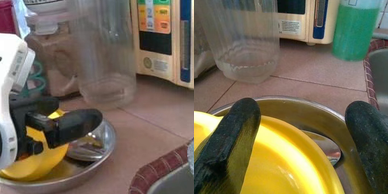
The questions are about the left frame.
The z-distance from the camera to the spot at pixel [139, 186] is 32 cm.
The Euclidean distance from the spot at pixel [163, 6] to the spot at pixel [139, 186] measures 27 cm.
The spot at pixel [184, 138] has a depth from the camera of 39 cm.
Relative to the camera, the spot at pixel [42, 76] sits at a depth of 52 cm.
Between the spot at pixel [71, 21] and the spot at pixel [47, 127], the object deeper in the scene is the spot at pixel [71, 21].
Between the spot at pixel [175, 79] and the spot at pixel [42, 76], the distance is 22 cm.
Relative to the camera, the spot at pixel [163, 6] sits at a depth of 47 cm.
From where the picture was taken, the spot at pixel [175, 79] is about 49 cm away.
